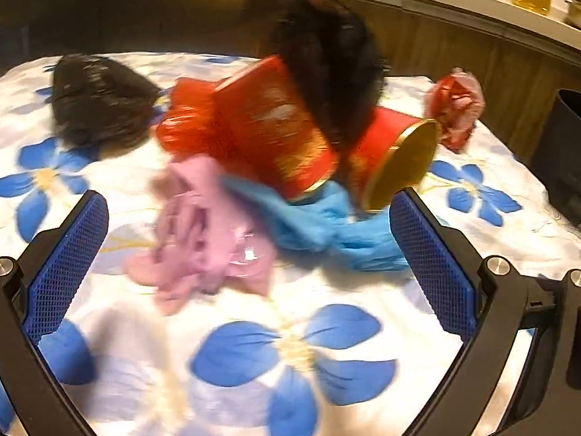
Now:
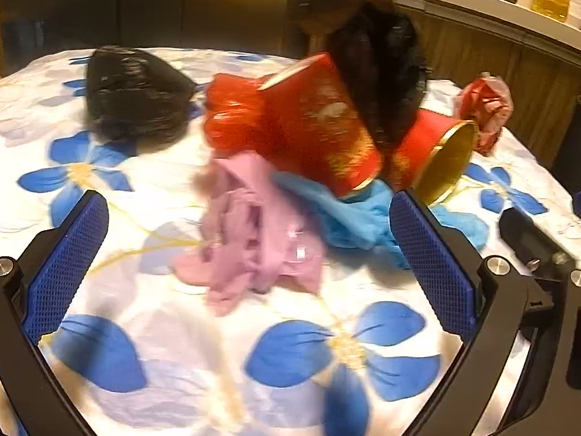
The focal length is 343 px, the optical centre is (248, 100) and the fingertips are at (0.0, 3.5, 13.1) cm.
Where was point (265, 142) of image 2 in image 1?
[218, 146]
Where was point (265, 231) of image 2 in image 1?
[211, 233]
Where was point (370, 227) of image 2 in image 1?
[318, 229]
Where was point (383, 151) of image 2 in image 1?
[338, 152]
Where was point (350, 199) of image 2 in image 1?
[299, 202]
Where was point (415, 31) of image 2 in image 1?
[368, 30]
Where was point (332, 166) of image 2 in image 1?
[280, 168]
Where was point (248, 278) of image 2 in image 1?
[194, 279]
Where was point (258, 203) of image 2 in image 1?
[204, 206]
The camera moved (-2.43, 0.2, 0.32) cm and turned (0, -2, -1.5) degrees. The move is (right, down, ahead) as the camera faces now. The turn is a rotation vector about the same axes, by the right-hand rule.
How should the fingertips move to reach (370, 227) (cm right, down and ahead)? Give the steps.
Match in image 1: (318, 229)
Lens distortion: too large to triangulate
Estimated depth ≈ 17.1 cm
Right of the camera ≈ 6.7 cm
Down from the camera ≈ 7.0 cm
Offset = (right, down, depth) - fingertips = (6.7, 7.0, 17.1) - (0.0, 3.5, 13.1) = (6.7, 3.5, 4.0) cm
Between the fingers? no
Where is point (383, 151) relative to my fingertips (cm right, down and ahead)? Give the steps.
Match in image 1: (338, 152)
Lens distortion: too large to triangulate
Estimated depth ≈ 23.0 cm
Right of the camera ≈ 9.6 cm
Down from the camera ≈ 3.6 cm
Offset = (right, down, depth) - fingertips = (9.6, 3.6, 23.0) - (0.0, 3.5, 13.1) = (9.6, 0.1, 9.9) cm
Between the fingers? no
